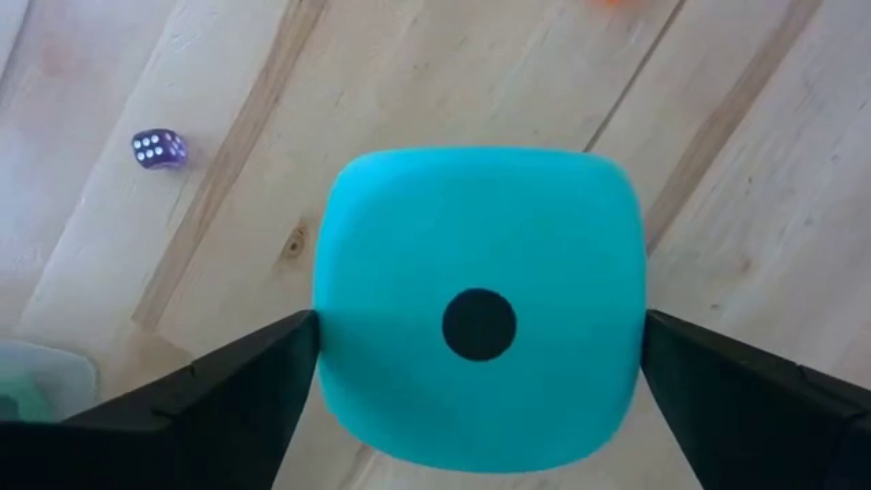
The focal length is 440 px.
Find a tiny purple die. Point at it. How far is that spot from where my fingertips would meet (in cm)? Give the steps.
Where the fingertips would meet: at (480, 325), depth: about 11.0 cm
Tiny purple die: at (158, 144), depth: about 17.1 cm
Forward = object depth - fingertip depth = 17.1 - 11.0 = 6.1 cm
Right of the fingertips: about -12.0 cm
Down from the fingertips: about -6.0 cm
Total distance = sqrt(forward^2 + right^2 + down^2) = sqrt(6.1^2 + (-12.0)^2 + (-6.0)^2) = 14.7 cm
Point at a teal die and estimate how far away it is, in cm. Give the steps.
Location: (479, 264)
Edges: (317, 310), (644, 310)
Apparent size = 644 - 317 = 327 px
Actual size: about 7.6 cm
Depth = focal length * actual size / apparent size = 440 * 7.6 / 327 = 10.2 cm
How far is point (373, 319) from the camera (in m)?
0.103
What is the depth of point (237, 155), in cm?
18.3
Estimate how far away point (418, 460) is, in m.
0.107
